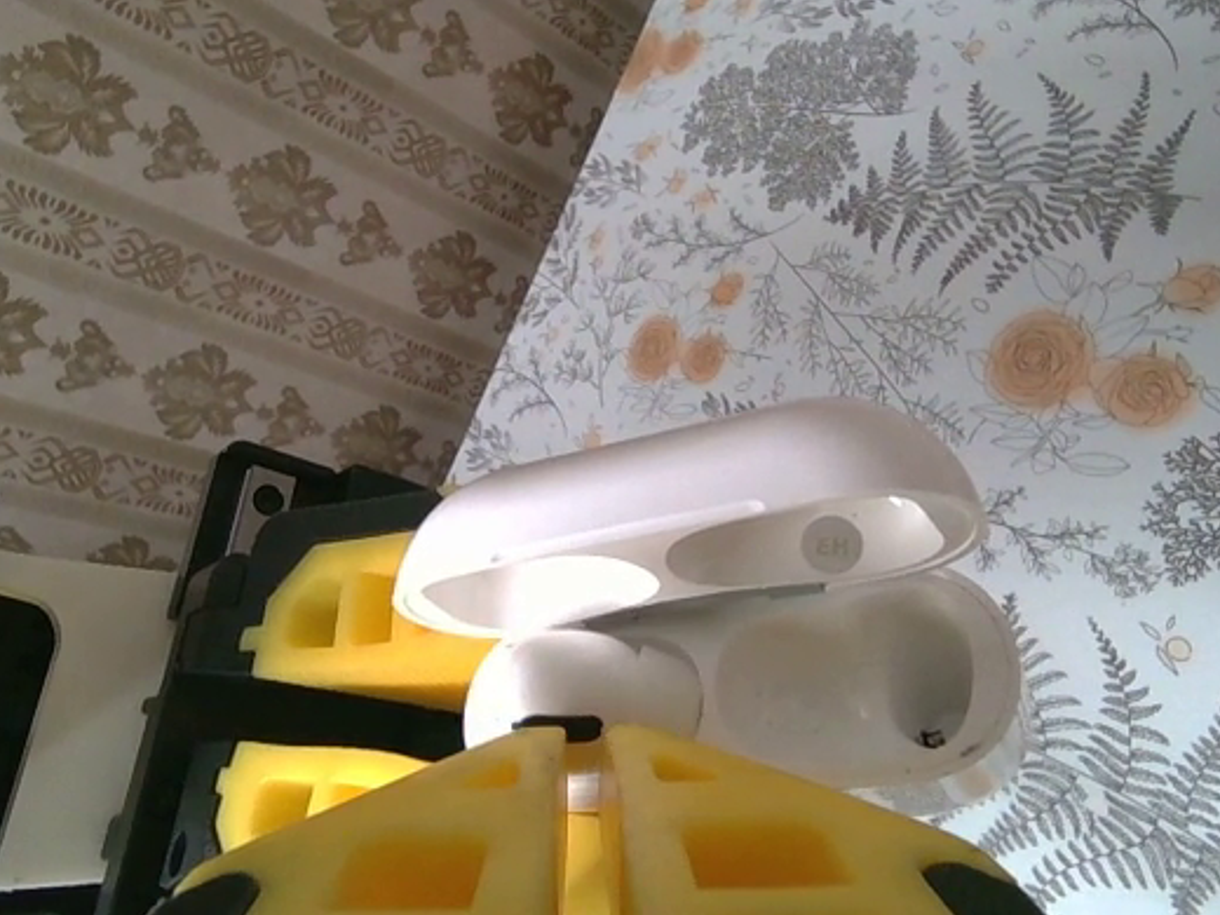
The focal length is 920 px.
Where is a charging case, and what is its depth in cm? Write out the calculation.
Location: (733, 583)
Opposite edges: (468, 699), (970, 581)
Apparent size = √((970 - 468)² + (699 - 581)²) = 516 px
Actual size ≈ 5.4 cm
Distance from the camera = focal length · actual size / apparent size = 920 · 5.4 / 516 = 9.6 cm
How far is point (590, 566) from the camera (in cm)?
9.2
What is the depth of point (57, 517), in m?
0.586
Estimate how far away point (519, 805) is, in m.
0.073
